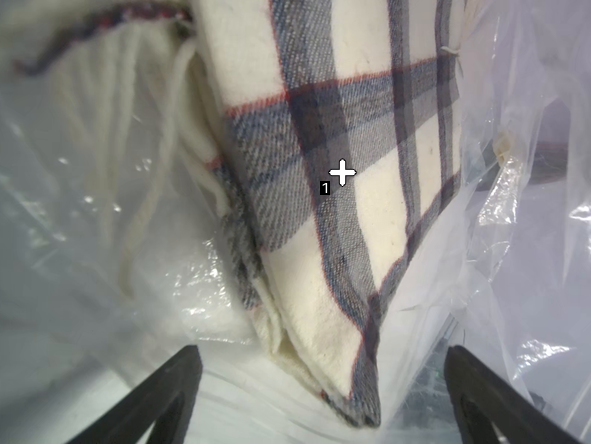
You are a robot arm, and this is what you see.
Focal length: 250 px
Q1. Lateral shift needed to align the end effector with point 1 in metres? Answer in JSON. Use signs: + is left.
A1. {"left_m": -0.009}

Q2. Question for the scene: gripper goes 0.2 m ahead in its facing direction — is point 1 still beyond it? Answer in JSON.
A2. {"answer": false}

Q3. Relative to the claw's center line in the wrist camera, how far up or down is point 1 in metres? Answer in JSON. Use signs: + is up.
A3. {"up_m": 0.042}

